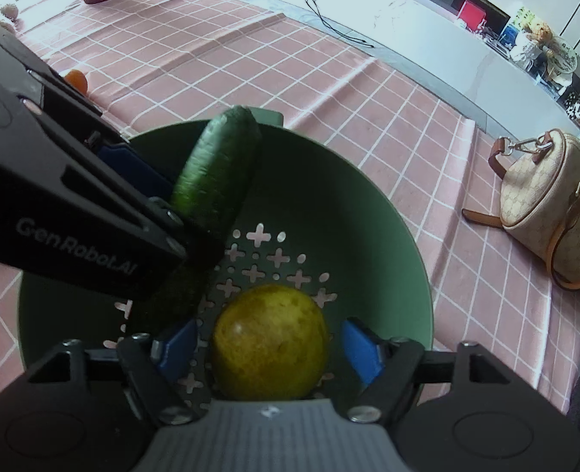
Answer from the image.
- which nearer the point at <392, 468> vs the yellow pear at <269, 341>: the point at <392, 468>
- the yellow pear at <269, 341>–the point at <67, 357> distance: 7 cm
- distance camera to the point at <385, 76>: 39 cm
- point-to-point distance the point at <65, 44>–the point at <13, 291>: 36 cm
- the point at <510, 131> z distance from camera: 126 cm
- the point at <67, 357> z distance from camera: 7 cm
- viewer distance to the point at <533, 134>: 118 cm
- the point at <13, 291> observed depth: 16 cm
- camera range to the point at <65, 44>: 31 cm
